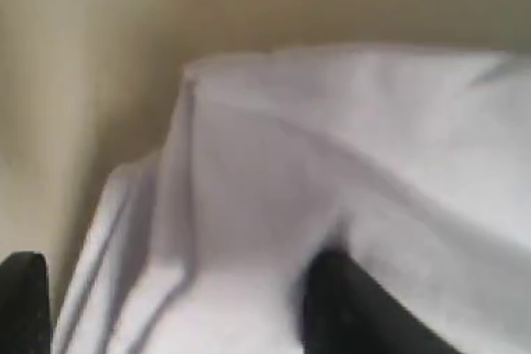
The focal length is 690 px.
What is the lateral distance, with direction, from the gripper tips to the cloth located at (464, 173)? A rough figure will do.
5 cm right.
